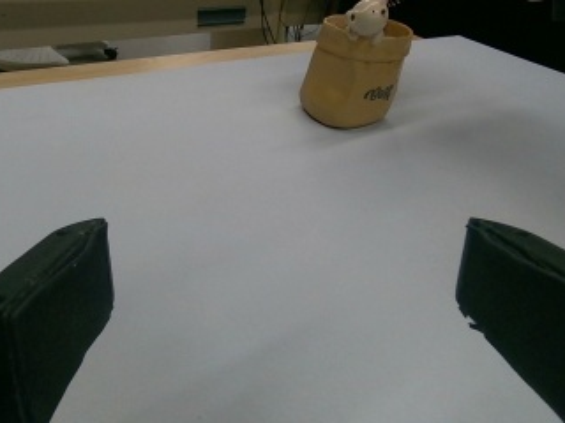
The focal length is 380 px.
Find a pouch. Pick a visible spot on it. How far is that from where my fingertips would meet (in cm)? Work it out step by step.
Where the fingertips would meet: at (277, 233), depth ≈ 11.2 cm
Pouch: at (354, 74), depth ≈ 30.2 cm
Ahead = object depth − fingertip depth = 30.2 − 11.2 = 19.0 cm
Right of the fingertips ≈ 7.9 cm
Down from the fingertips ≈ -11.4 cm
Distance = √(ahead² + right² + down²) = √(19.0² + 7.9² + (-11.4)²) = 23.5 cm
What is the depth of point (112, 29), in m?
1.339
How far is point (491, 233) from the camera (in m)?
0.085
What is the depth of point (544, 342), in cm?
7.2
